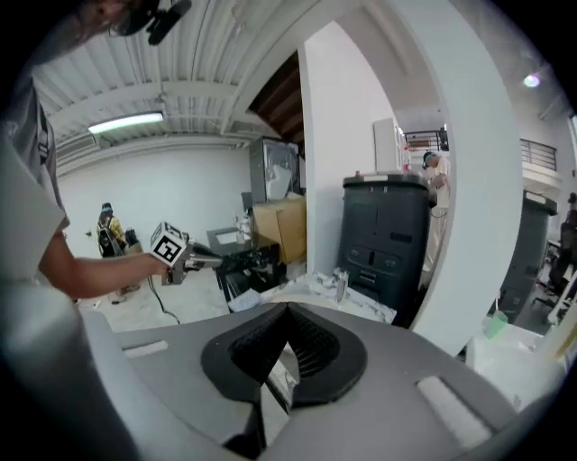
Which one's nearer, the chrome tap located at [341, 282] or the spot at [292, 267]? the chrome tap located at [341, 282]
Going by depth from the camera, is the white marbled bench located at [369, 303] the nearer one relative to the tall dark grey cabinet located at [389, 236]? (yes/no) yes
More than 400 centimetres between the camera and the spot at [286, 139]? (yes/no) no
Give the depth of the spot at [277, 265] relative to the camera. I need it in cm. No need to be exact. 115 centimetres
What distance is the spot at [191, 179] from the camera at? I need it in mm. 2478 millimetres
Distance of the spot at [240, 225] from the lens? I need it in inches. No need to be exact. 56 inches
